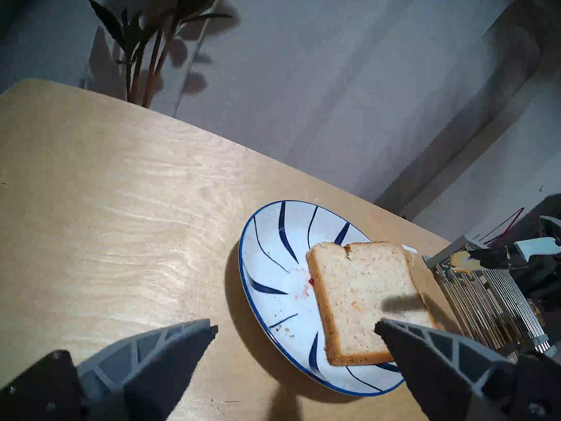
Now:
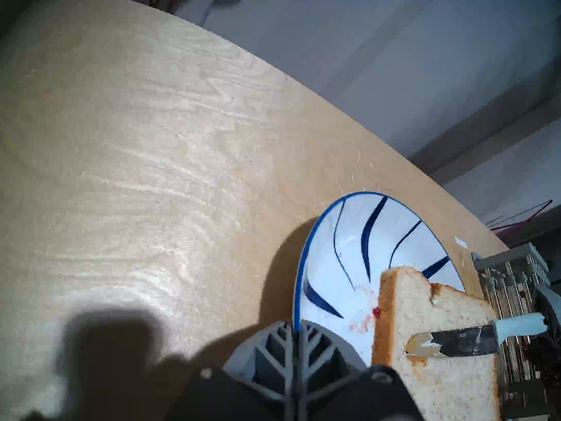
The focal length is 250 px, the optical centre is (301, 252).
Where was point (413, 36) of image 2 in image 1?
[356, 94]
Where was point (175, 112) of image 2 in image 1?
[175, 178]
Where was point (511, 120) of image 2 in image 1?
[463, 145]
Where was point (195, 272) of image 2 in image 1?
[197, 264]
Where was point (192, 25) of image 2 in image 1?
[175, 120]
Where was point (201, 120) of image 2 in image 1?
[191, 181]
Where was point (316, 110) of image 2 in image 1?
[270, 167]
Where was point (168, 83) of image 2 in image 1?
[167, 160]
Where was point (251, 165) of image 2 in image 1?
[226, 205]
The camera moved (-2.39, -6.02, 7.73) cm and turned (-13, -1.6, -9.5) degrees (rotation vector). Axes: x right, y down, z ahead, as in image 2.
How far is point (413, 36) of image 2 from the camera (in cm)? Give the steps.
Same point in image 1: (356, 94)
Lens distortion: too large to triangulate
Depth by eye: about 101.3 cm
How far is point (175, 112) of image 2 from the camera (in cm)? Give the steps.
Same point in image 1: (175, 178)
Lens distortion: too large to triangulate
Depth by eye: about 14.9 cm
